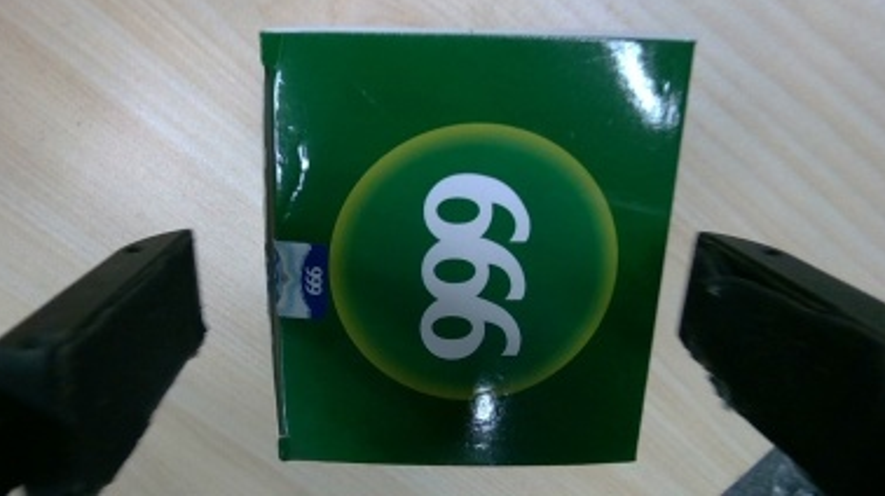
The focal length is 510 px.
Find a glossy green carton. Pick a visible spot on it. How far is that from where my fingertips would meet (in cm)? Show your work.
Where the fingertips would meet: pixel (432, 244), depth ≈ 11.2 cm
Glossy green carton: pixel (474, 150), depth ≈ 9.1 cm
Ahead = object depth − fingertip depth = 9.1 − 11.2 = -2.1 cm
Right of the fingertips ≈ 0.6 cm
Down from the fingertips ≈ -1.8 cm
Straight-line distance = √(ahead² + right² + down²) = √((-2.1)² + 0.6² + (-1.8)²) = 2.8 cm
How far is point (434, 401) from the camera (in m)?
0.10
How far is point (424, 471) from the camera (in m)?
0.20
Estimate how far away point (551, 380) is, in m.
0.10
